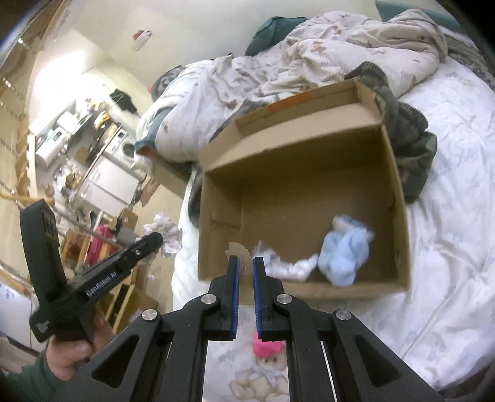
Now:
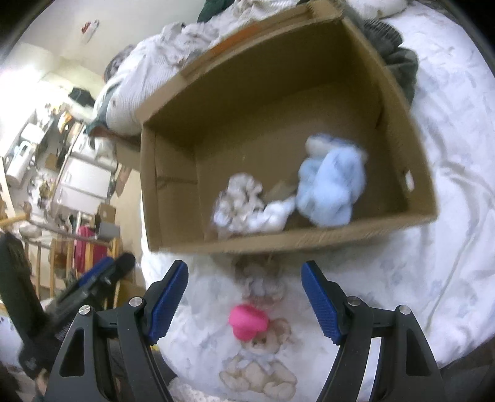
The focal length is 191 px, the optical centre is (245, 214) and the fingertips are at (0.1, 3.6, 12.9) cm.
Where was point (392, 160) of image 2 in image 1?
[393, 239]
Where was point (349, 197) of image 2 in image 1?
[354, 267]
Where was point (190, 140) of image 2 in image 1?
[239, 191]
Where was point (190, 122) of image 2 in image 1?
[244, 179]
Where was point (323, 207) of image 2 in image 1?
[336, 272]
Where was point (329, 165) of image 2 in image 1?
[345, 243]
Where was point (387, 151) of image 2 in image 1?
[391, 232]
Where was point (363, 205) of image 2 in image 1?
[364, 271]
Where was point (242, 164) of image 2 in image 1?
[282, 223]
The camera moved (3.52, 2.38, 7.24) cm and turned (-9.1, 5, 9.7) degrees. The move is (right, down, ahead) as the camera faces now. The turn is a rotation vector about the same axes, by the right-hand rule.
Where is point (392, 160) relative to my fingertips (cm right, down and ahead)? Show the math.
Same point in image 1: (393, 239)
Lens distortion: too large to triangulate
Depth ≈ 14.4 cm
Right of the camera ≈ 14.7 cm
Down from the camera ≈ -5.5 cm
Offset = (right, down, depth) - fingertips = (14.7, -5.5, 14.4) - (0.1, 3.6, 12.9) = (14.6, -9.1, 1.5) cm
Between the fingers? no
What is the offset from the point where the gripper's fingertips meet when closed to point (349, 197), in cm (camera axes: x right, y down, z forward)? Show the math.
Same point in image 1: (354, 267)
Lens distortion: too large to triangulate
Depth ≈ 13.6 cm
Right of the camera ≈ 8.3 cm
Down from the camera ≈ -1.4 cm
Offset = (right, down, depth) - fingertips = (8.3, -1.4, 13.6) - (0.1, 3.6, 12.9) = (8.2, -5.0, 0.7) cm
Between the fingers? no
